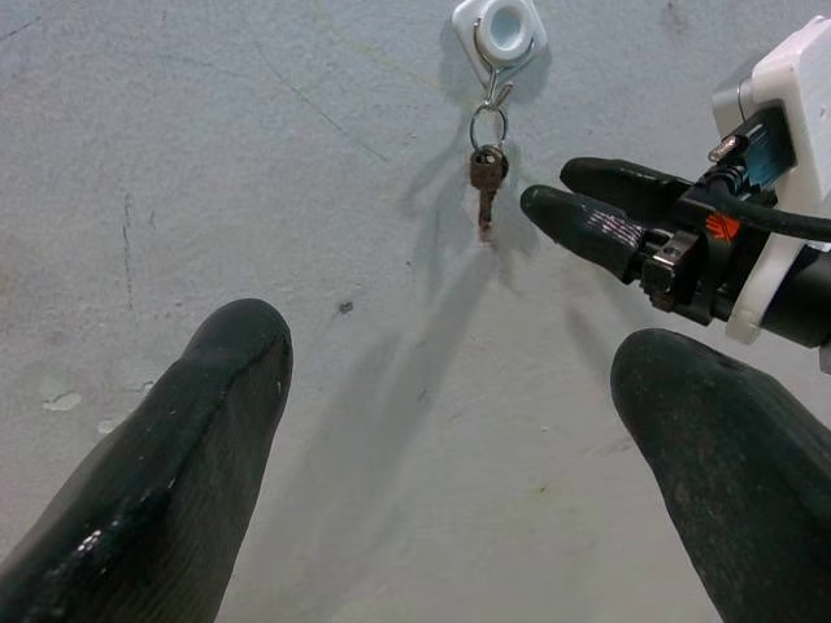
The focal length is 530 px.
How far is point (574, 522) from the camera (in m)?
0.420
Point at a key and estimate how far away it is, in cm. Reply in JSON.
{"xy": [488, 162], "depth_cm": 27.2}
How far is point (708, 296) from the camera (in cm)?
21.5
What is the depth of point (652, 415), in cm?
9.0
